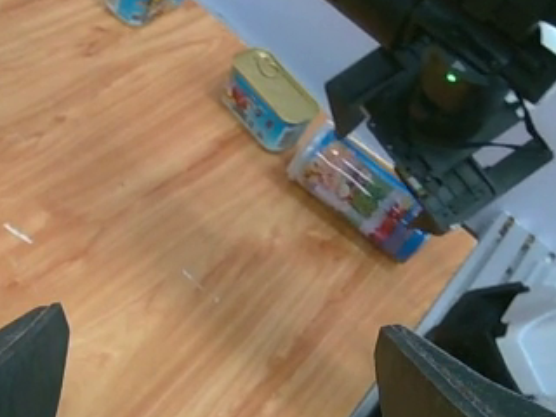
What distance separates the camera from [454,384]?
4.14 inches

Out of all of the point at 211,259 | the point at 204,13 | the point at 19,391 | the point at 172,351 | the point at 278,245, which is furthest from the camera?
the point at 204,13

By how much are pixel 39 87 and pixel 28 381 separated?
56.3 centimetres

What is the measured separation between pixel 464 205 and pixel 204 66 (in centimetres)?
36.9

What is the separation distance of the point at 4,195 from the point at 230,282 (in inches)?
8.00

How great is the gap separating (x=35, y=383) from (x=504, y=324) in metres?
0.396

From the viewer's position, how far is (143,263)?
0.562 metres

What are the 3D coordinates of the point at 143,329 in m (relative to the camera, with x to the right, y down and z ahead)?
(-0.107, 0.095, 0.526)

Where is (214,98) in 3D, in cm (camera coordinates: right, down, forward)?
(-6.8, -11.5, 71.9)

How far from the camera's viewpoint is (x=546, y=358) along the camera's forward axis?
17.48 inches

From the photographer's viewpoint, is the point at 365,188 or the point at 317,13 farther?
the point at 317,13

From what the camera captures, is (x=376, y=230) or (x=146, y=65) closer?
(x=376, y=230)

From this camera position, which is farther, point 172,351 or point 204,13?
point 204,13

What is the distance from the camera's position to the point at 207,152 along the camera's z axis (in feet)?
2.195

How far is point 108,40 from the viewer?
708 mm

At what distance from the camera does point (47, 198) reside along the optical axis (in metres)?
0.561

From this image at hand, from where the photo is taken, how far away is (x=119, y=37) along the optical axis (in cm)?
71.6

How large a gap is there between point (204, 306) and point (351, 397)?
5.71 inches

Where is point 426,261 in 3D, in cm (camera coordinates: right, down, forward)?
(14.9, 5.5, 70.2)

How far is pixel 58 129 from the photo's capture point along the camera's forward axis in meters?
0.609

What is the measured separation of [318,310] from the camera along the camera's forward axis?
0.608m

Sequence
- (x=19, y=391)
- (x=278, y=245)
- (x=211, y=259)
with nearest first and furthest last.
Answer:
(x=19, y=391), (x=211, y=259), (x=278, y=245)

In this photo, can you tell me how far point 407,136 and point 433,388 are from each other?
37.8cm
